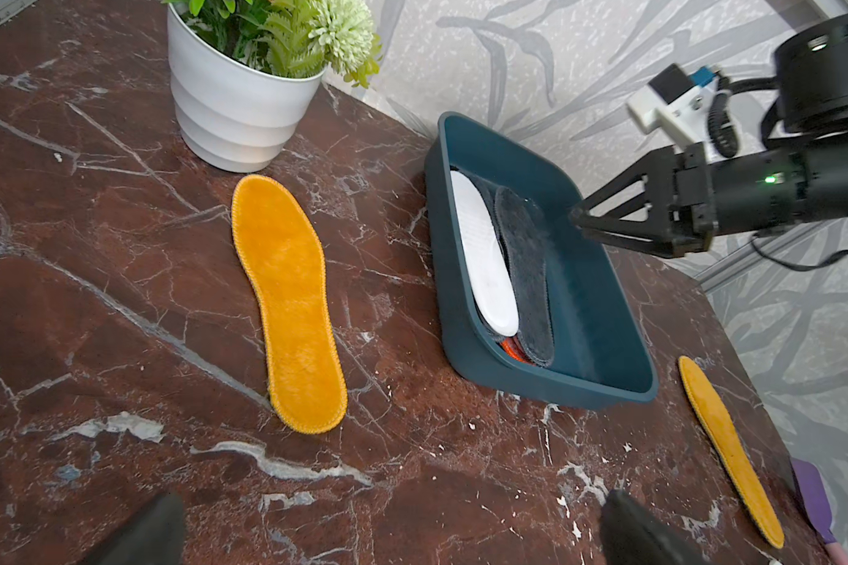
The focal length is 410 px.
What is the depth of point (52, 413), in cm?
23.6
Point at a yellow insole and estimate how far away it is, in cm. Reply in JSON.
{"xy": [278, 246], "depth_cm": 37.0}
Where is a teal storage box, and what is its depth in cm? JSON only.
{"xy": [584, 302], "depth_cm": 53.3}
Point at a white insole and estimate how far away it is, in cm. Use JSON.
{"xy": [478, 235], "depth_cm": 45.5}
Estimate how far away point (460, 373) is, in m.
0.387
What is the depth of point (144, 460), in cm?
24.6
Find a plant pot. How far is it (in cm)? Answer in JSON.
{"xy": [241, 108], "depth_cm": 33.1}
